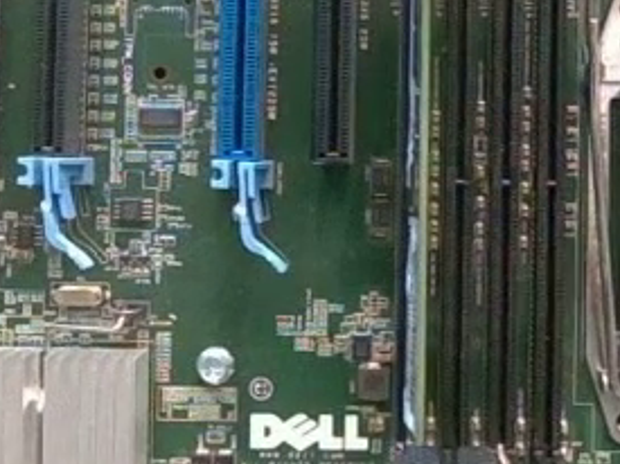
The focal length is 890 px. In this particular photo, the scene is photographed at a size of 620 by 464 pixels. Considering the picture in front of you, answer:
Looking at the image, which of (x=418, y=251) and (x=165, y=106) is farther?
(x=165, y=106)

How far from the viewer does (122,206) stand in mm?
208

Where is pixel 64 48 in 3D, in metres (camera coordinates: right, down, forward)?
(-0.054, -0.041, 0.198)

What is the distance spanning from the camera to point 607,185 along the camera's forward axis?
0.647ft

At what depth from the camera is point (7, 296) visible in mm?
212

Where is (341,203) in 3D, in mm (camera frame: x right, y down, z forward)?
(8, -7, 205)

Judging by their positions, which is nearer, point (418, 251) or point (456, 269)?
point (418, 251)

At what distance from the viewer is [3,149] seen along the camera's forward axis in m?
0.21

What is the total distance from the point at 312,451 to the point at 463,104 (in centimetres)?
8.7

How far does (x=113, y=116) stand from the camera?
8.20 inches

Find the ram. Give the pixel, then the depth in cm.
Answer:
[413,91], 18.8 cm

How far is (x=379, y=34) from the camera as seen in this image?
20.1 cm

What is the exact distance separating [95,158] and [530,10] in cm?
10.6

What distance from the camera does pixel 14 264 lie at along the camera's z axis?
0.21 m

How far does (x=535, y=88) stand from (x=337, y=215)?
5.4 cm

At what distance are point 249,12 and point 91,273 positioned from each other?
70mm

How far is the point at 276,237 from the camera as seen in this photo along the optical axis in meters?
0.21
